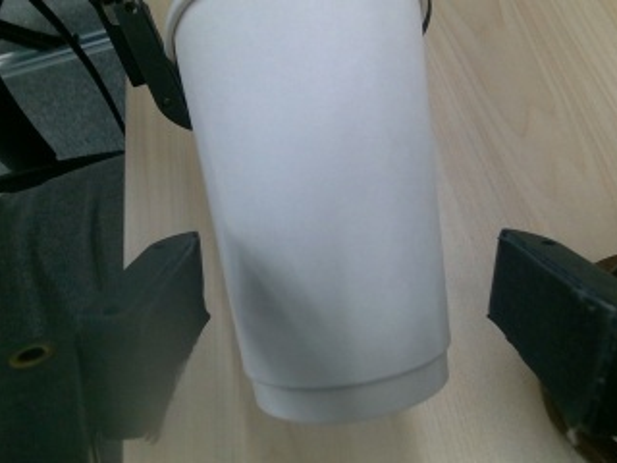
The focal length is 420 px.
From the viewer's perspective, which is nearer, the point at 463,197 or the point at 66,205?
the point at 463,197

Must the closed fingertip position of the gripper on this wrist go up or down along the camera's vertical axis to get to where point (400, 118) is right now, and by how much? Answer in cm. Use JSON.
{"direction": "up", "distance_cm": 3.4}

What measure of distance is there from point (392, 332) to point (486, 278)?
0.123 metres

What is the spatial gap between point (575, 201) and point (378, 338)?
171mm

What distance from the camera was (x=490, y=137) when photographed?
239mm

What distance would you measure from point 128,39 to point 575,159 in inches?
8.87

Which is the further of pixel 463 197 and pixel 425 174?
pixel 463 197

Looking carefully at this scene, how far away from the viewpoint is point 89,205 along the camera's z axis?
0.339m

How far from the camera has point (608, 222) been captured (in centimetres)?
21.0

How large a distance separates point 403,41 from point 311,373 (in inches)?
3.44

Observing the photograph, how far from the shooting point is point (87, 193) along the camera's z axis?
0.345 metres

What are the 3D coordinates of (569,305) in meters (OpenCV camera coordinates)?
(0.045, 0.013, 0.071)

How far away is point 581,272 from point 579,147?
0.192 metres

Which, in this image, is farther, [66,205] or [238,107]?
[66,205]

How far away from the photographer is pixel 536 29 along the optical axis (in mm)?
266

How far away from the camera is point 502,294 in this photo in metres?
0.093

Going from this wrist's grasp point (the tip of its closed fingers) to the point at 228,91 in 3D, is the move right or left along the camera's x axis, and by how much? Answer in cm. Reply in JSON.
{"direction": "left", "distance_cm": 2.9}

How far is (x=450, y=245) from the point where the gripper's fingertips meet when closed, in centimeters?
12.2

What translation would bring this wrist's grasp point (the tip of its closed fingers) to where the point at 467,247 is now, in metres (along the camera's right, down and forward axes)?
(0.072, 0.002, 0.103)

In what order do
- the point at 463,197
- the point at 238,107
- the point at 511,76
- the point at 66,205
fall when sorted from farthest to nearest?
the point at 66,205 > the point at 511,76 > the point at 463,197 > the point at 238,107

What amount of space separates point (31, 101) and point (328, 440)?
1361mm

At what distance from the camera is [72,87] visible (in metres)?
1.187

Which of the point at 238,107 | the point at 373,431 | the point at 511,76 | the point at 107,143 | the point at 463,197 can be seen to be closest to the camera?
the point at 238,107

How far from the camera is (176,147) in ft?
0.875

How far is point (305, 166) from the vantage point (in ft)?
0.327

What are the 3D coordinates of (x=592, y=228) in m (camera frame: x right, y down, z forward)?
(0.144, -0.001, 0.210)

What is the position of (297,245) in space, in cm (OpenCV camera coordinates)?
(-0.3, 0.4, 10.2)
